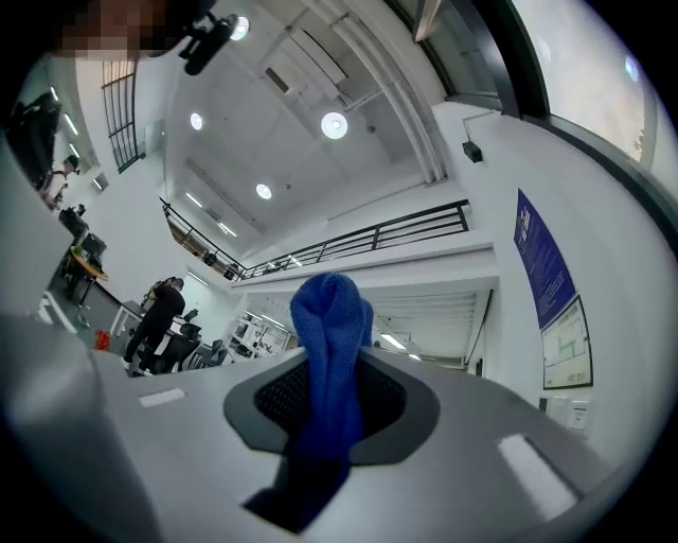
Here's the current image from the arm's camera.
In camera coordinates, the spot at pixel (390, 203) has a depth of 3.09 m.
The picture puts the cloth seen at (331, 317) at a depth of 0.08 m.
Taking the spot at pixel (340, 159) as the reference, the spot at pixel (298, 190) is farther away by 1.02 m.
Depth-wise, the spot at pixel (281, 251) exceeds the spot at pixel (343, 224) by 1.65 m.
The direct distance between the spot at pixel (486, 300) and the cloth seen at (331, 317) works out to 2.16 m.
From the viewpoint of this photo, the spot at pixel (486, 300) is 1.42 m away.
The segment joining the spot at pixel (281, 251) and the spot at pixel (336, 171) has a length of 3.17 m.
